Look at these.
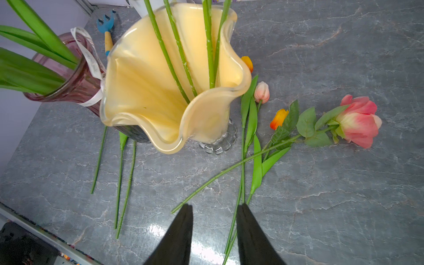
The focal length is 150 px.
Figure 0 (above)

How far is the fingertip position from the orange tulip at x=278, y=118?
about 0.243 m
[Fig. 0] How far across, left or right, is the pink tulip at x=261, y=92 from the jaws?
0.101 m to the right
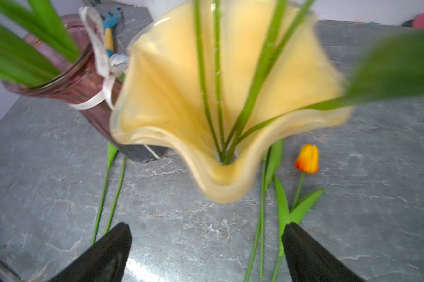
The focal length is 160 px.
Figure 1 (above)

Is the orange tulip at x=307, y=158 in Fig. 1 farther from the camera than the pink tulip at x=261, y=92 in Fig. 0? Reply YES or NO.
NO
